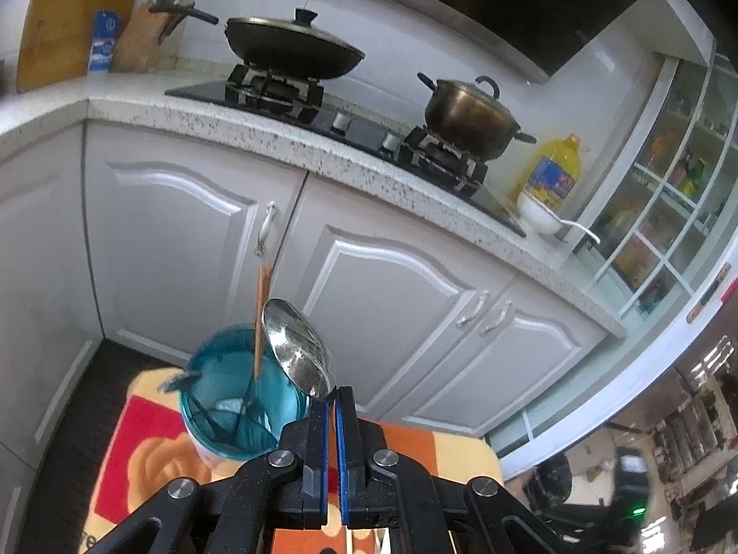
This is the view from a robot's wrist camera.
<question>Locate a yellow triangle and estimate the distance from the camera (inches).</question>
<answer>There isn't a yellow triangle in this view.</answer>
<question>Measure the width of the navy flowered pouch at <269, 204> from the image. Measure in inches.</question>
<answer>I can't spot any navy flowered pouch.</answer>
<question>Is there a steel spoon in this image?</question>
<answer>Yep</answer>
